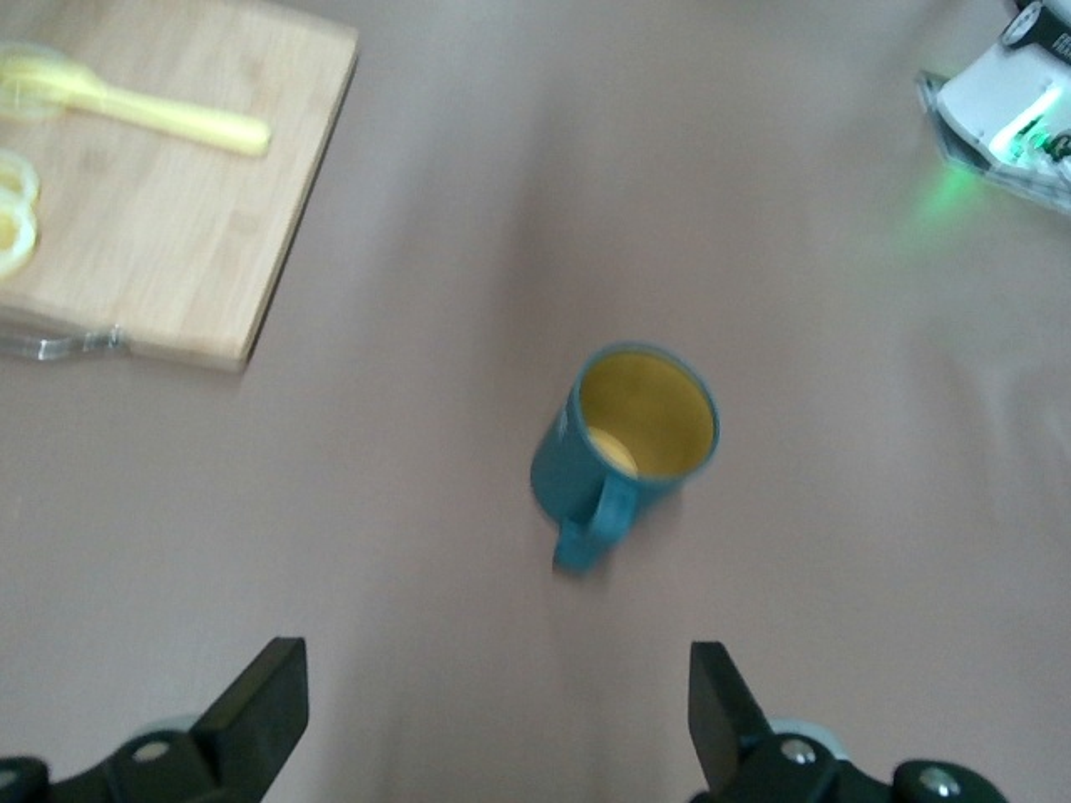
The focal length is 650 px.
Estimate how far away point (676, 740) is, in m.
0.350
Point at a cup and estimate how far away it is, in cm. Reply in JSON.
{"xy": [633, 434], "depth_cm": 40.6}
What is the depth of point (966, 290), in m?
0.641
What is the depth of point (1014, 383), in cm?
59.0
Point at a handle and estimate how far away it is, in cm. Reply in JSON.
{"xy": [243, 134], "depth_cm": 44.1}
